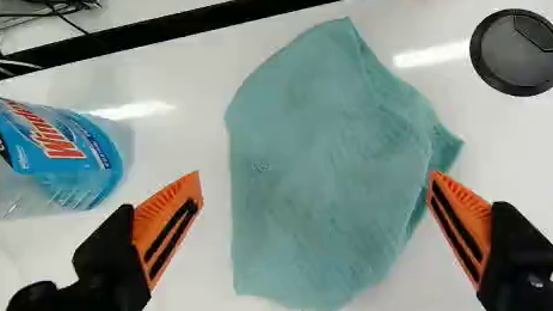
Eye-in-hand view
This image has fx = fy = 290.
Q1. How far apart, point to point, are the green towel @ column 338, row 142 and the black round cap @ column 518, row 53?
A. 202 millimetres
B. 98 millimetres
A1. A

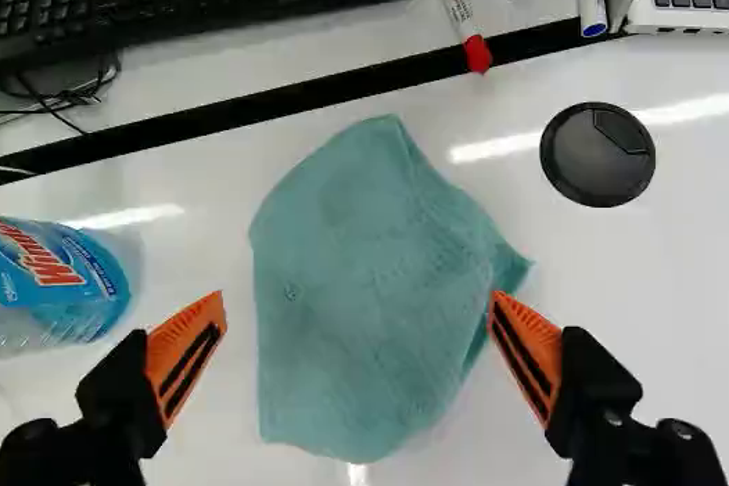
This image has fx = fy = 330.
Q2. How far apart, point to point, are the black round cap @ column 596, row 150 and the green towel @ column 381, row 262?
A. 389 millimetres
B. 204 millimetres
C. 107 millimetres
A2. B

